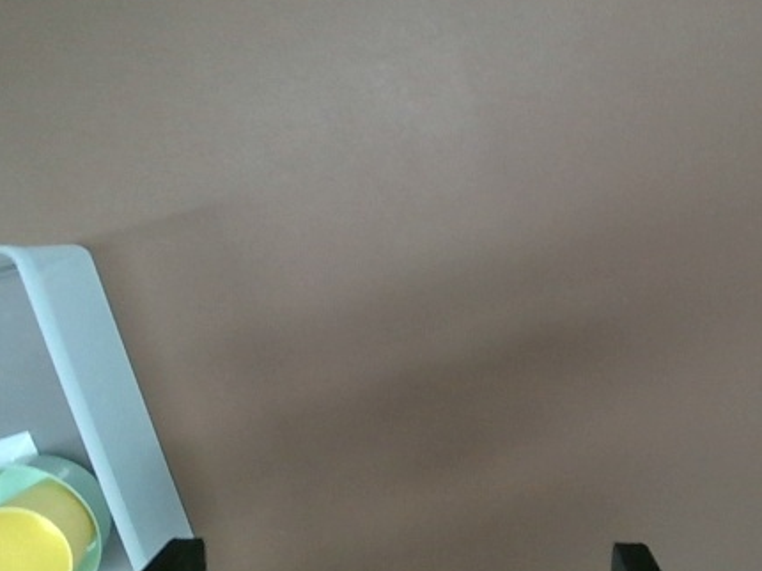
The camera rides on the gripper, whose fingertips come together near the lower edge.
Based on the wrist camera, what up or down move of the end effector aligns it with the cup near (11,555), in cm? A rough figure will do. 14 down
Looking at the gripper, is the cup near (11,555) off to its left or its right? left
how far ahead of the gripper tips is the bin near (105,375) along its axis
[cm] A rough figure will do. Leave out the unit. 31
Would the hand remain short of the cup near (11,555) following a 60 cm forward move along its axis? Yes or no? No
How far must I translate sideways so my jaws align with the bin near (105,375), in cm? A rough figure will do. 23 left
